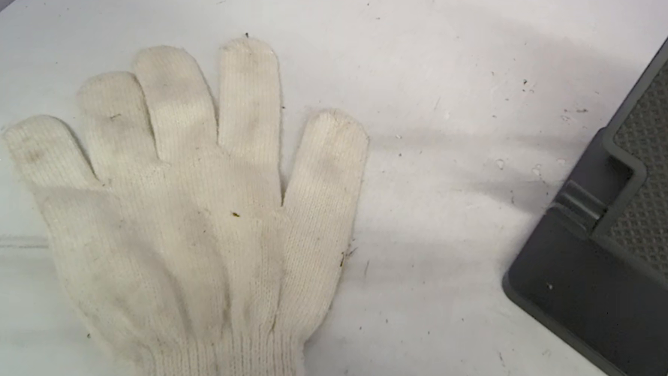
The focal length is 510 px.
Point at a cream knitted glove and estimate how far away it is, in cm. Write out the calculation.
Location: (197, 263)
Edges: (77, 308), (349, 235)
Apparent span = sqrt((349 - 77)**2 + (308 - 235)**2) = 282 px
Actual span ~ 11.0 cm
Depth = focal length * actual span / apparent span = 510 * 11.0 / 282 = 19.9 cm
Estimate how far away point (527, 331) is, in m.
0.21
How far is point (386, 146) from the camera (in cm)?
26.1
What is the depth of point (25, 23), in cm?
28.9
